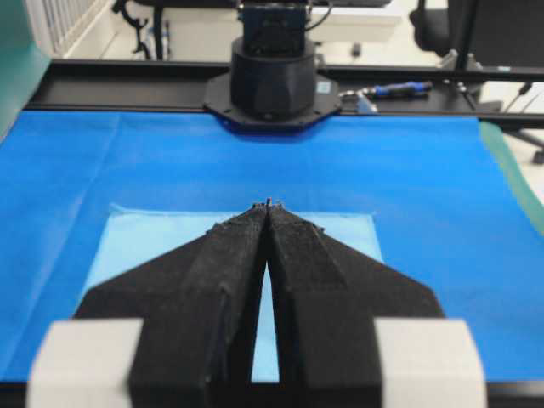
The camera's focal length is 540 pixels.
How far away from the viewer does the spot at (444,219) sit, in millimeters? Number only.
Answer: 581
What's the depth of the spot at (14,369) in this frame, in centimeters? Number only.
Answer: 8.8
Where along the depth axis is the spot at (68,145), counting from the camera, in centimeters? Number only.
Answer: 70.8
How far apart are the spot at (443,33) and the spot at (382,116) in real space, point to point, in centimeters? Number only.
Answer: 110.8
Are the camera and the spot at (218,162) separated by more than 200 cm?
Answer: No
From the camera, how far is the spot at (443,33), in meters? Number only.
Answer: 1.732
